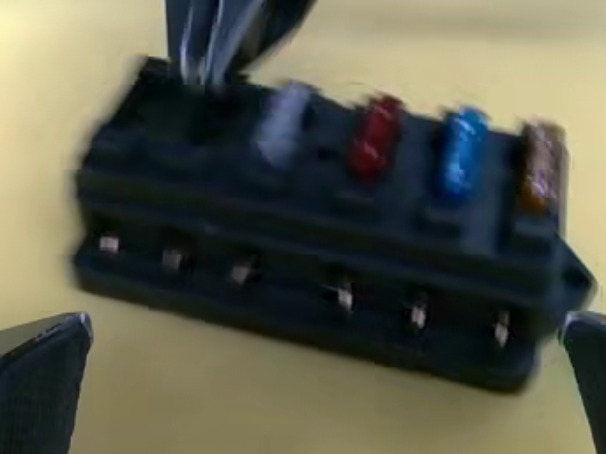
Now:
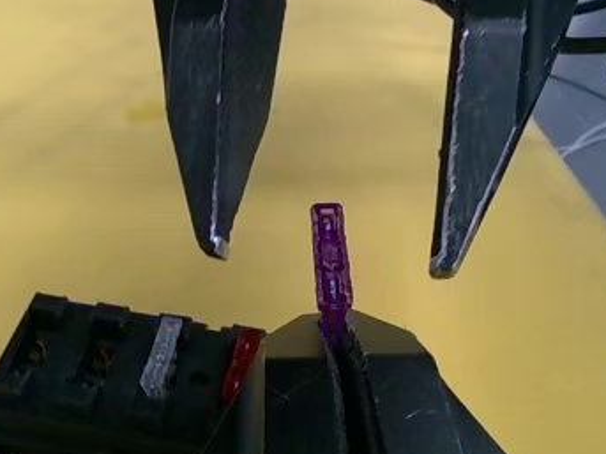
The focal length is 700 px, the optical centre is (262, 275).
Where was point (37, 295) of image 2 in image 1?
[150, 60]
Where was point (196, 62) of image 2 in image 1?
moved
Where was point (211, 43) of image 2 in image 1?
moved
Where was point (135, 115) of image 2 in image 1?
out of view
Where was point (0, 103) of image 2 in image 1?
out of view
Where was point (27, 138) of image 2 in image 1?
out of view
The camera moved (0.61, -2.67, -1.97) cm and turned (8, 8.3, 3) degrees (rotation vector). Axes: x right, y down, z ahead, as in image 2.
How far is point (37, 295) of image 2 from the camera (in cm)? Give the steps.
In image 1: (150, 60)
Lens distortion: small
Without the rotation = (150, 60) rotated by (-8, -8.3, -3) degrees = (39, 167)
Disparity in y = 167 - 295 = -128 px
Pixels from centre = 167 - 275 = -108 px
Depth = (focal length * move down - pixels from centre * move ahead) / disparity = (700 * (-2.67) - (-108) * (-1.97)) / (-128) = (-1869 - 212.76) / (-128) = -2081.76 / (-128) = 16.3 cm
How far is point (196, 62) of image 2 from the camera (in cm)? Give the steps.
In image 1: it moved, so can't triangulate
Depth ~ 10.4 cm
